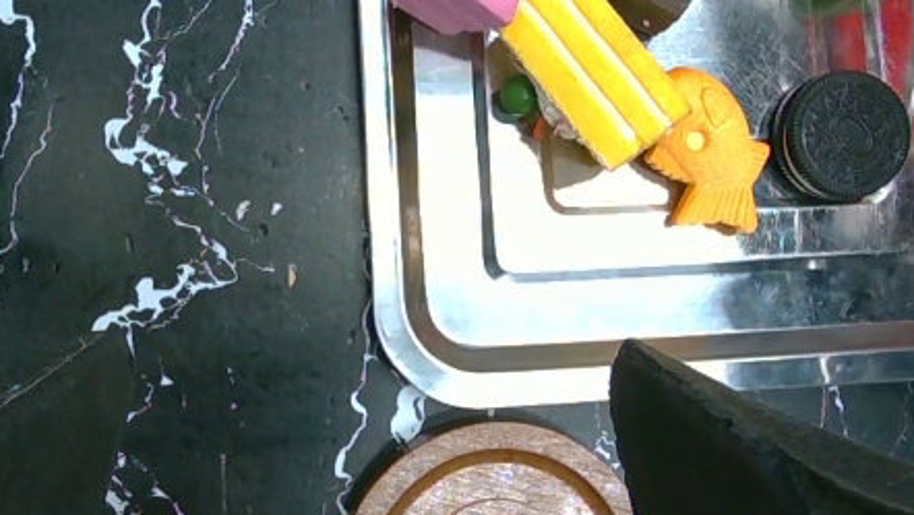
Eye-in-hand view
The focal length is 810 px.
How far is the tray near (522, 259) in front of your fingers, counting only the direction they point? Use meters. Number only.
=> 0.103
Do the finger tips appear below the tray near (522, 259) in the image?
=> yes
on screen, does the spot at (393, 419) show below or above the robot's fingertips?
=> below
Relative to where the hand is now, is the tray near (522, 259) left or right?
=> right
